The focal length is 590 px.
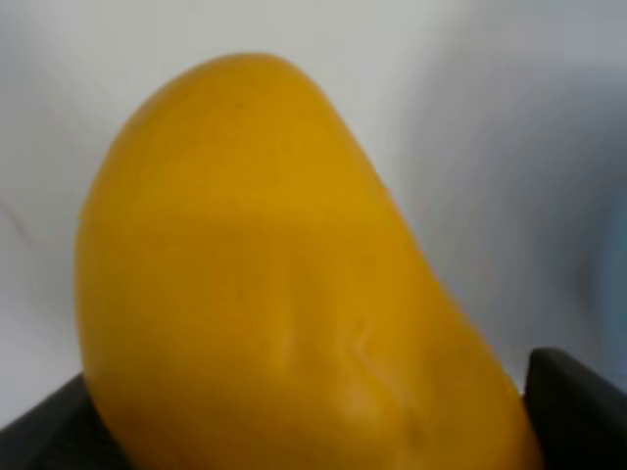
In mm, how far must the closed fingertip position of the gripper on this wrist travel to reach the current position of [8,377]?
125

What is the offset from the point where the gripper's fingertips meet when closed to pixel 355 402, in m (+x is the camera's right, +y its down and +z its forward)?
(0.001, -0.010, -0.049)

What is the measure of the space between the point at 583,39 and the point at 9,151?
9.36 inches

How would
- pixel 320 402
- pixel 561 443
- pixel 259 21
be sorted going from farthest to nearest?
pixel 259 21 → pixel 561 443 → pixel 320 402

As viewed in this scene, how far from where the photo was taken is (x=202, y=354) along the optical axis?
2.97 inches

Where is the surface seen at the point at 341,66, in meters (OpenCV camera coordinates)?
(0.009, -0.068, 0.234)

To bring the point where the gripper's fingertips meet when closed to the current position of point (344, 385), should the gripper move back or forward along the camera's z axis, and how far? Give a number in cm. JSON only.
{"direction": "back", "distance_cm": 4.9}

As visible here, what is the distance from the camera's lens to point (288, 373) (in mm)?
75

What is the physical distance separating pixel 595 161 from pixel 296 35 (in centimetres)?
14.2

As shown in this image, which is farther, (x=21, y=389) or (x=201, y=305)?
(x=21, y=389)

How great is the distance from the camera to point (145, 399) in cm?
7.9

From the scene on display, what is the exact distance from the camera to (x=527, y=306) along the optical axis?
0.821ft

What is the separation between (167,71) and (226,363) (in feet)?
0.54

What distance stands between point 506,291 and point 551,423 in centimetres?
14.3

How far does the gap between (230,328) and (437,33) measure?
0.675 ft

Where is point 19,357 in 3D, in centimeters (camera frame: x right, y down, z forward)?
(-9.7, 3.8, 19.4)

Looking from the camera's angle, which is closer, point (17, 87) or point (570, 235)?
point (17, 87)

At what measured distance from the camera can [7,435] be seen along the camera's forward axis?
8.5 cm

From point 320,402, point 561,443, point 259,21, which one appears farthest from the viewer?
point 259,21

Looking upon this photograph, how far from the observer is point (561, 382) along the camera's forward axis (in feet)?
0.35

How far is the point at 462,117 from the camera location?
248 millimetres

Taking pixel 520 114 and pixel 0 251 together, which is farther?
pixel 520 114

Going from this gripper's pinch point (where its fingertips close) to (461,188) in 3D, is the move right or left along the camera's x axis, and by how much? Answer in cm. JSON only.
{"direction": "right", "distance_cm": 5.6}

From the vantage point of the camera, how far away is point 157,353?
77 mm

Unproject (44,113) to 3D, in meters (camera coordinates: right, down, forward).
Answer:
(-0.092, -0.042, 0.201)

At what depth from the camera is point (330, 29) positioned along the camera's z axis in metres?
0.23

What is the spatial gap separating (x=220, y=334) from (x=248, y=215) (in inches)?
0.64
